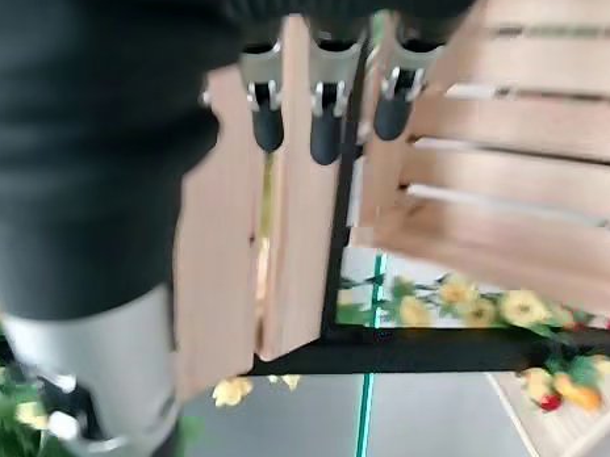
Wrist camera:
- estimated depth of the point at <41, 344>: 6.3 cm
- the point at <172, 142> depth estimate: 5.7 cm
- the point at <172, 142> to the point at <49, 344> dist: 3.9 cm
- lens-to-point at <49, 344> distance: 6.4 cm
- camera proximity the point at <349, 53> vs the point at <21, 137>: The point at <21, 137>
- the point at <126, 363> depth from viewpoint: 6.9 cm
- the point at <334, 42> camera distance: 12.5 cm
- spatial distance the point at <334, 42> to the point at <21, 137>: 9.9 cm
